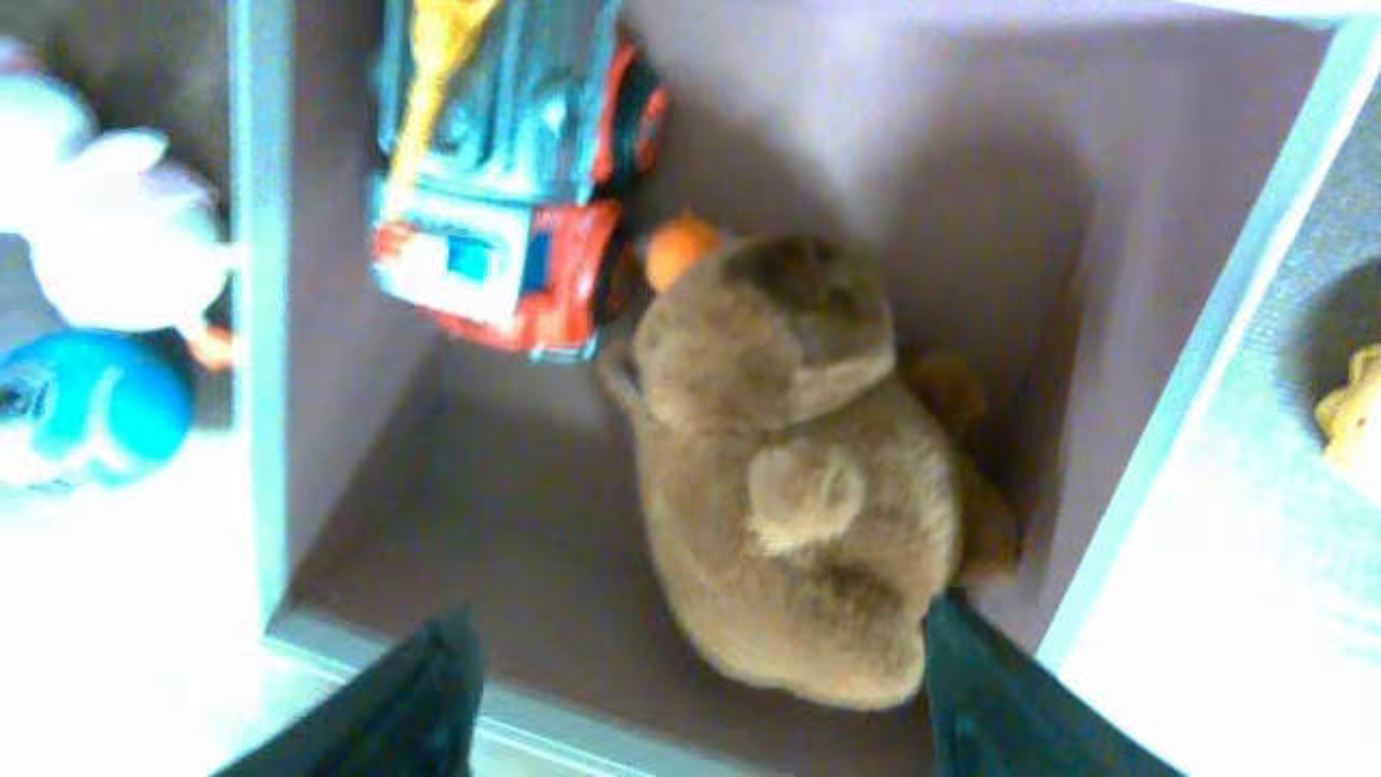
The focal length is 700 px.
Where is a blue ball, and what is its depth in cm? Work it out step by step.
Location: (93, 391)
Edges: (97, 333), (97, 480)
Size in the image = 480 - 333 = 147 px
True size: about 5.2 cm
Distance = focal length * true size / size in the image = 700 * 5.2 / 147 = 24.8 cm
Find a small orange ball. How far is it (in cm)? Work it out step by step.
Location: (682, 240)
Edges: (647, 271), (706, 223)
Size in the image = sqrt((706 - 647)^2 + (271 - 223)^2) = 76 px
True size: about 2.2 cm
Distance = focal length * true size / size in the image = 700 * 2.2 / 76 = 20.3 cm
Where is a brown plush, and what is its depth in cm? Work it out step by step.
Location: (823, 508)
Edges: (751, 243), (882, 706)
Size in the image = sqrt((882 - 751)^2 + (706 - 243)^2) = 481 px
True size: about 11.1 cm
Distance = focal length * true size / size in the image = 700 * 11.1 / 481 = 16.2 cm
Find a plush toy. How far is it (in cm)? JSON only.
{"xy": [108, 208], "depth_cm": 22.2}
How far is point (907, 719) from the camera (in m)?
0.192
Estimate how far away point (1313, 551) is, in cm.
21.2
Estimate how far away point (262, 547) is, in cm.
18.9
